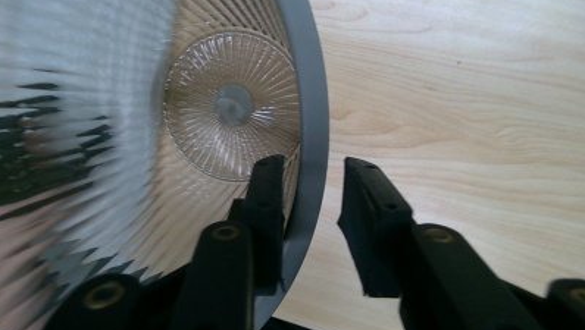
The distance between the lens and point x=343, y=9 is thirty-two centimetres.
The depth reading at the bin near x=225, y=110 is thirty-five centimetres.
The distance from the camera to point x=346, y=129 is thirty-four centimetres.
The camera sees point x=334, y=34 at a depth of thirty-two centimetres.
